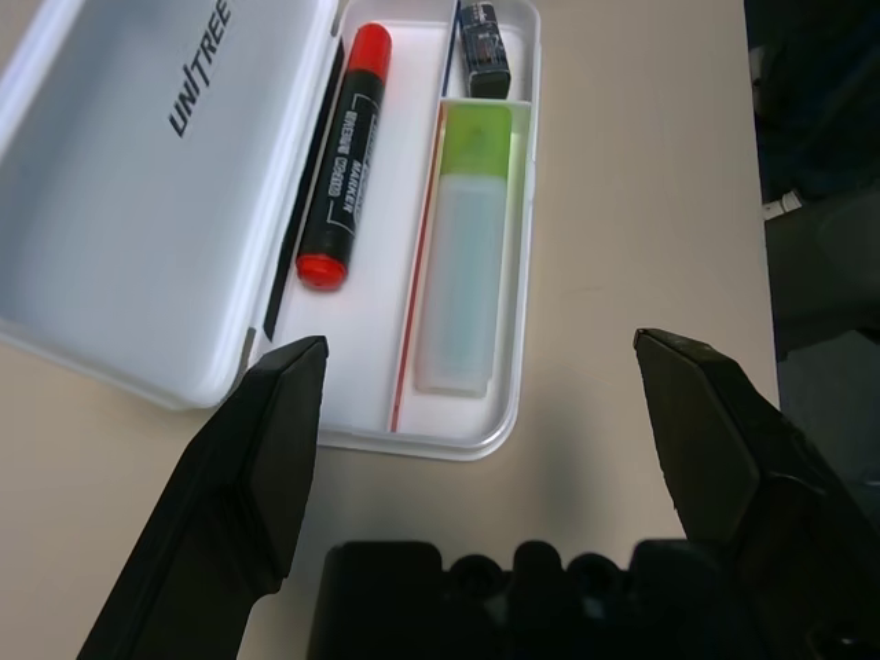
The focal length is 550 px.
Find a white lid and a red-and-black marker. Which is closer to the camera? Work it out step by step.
White lid: at (142, 230), depth ~ 14.2 cm
Red-and-black marker: at (334, 213), depth ~ 18.9 cm
Comparison: 14.2 < 18.9
Closer to the camera: white lid
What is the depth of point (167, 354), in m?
0.15
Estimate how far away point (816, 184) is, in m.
0.93
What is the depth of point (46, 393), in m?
0.18
